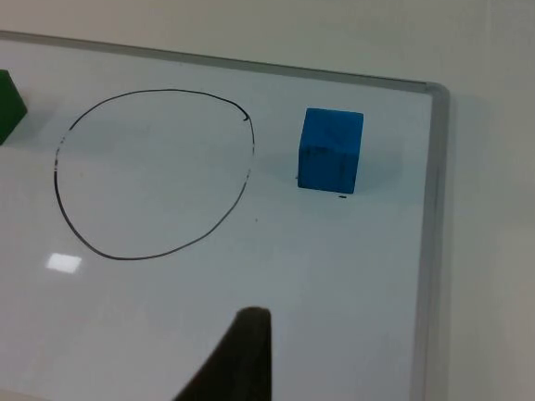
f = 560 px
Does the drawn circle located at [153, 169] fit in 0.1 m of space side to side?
no
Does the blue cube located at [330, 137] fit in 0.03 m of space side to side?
no
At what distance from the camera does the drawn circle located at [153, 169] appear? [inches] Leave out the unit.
19.8
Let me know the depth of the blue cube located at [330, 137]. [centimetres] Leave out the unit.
45.5
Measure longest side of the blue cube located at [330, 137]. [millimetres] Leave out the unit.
67
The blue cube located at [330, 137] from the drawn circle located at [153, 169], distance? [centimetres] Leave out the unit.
16.4
